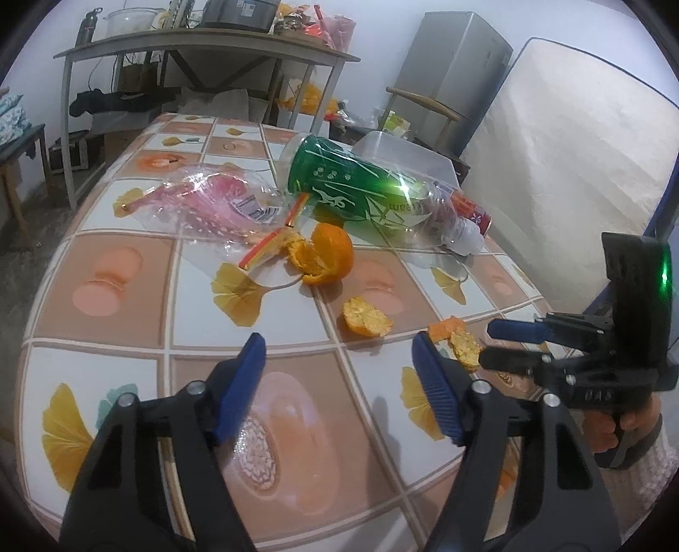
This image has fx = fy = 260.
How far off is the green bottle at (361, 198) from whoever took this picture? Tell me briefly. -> Approximately 0.248 m.
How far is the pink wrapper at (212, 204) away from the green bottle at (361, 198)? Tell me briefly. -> Close to 0.139 m.
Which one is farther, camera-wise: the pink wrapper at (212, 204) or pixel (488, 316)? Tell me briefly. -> My answer is pixel (488, 316).
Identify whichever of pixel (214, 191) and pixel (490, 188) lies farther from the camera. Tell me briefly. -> It would be pixel (490, 188).
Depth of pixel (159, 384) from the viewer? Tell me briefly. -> It's roughly 0.093 m from the lens.
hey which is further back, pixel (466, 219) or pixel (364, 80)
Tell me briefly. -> Pixel (364, 80) is farther.
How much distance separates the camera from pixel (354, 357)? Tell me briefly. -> About 0.154 m from the camera.
